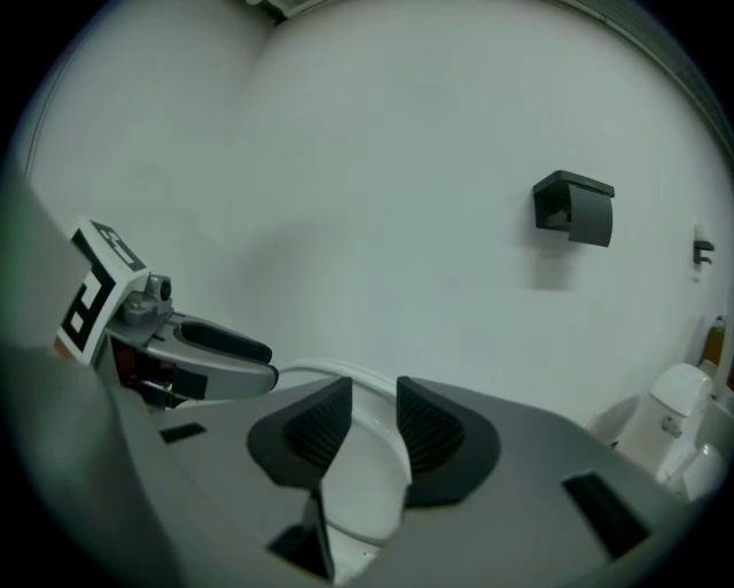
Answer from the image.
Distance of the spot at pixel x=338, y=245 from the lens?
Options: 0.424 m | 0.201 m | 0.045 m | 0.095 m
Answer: 0.424 m
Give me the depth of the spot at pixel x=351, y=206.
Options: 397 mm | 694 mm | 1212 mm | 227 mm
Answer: 397 mm
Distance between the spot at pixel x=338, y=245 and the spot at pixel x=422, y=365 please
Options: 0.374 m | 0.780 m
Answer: 0.374 m
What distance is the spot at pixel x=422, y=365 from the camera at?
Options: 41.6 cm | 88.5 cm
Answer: 41.6 cm
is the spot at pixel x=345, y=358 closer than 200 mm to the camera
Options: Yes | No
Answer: No
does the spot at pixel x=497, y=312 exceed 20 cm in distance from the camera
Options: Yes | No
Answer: Yes
